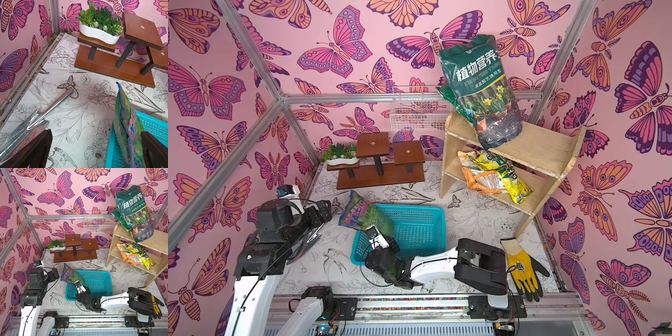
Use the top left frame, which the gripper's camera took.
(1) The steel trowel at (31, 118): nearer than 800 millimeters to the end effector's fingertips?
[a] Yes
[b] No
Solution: a
